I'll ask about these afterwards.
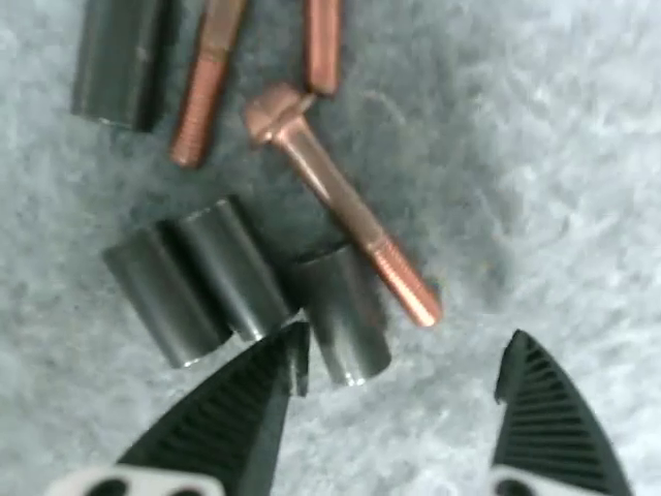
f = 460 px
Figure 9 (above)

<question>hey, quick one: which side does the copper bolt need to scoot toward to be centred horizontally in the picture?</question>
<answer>right</answer>
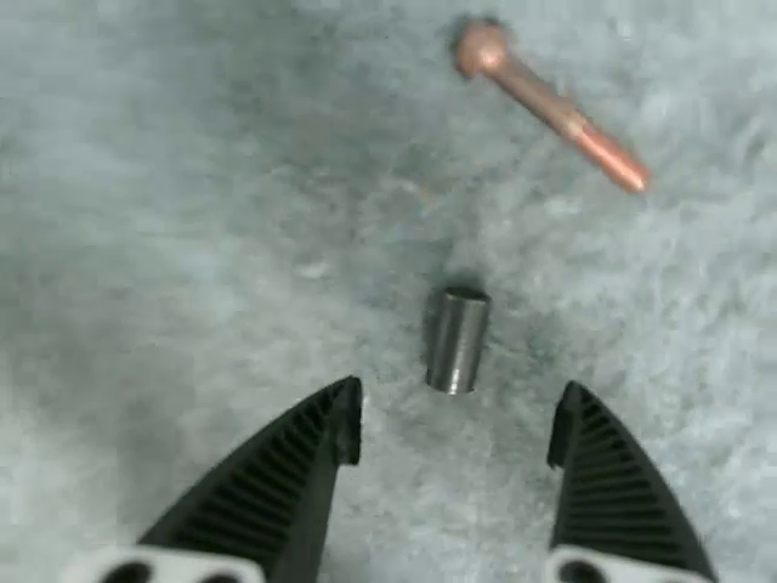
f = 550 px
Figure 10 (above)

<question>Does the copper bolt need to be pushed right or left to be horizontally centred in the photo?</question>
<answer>left</answer>
